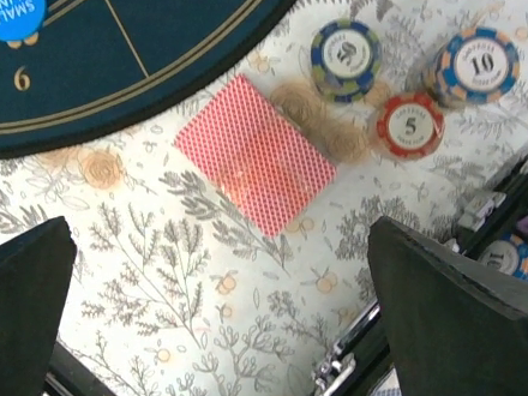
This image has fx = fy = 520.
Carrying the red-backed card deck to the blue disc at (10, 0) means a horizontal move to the left in the frame.
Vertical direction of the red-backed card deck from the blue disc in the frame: down
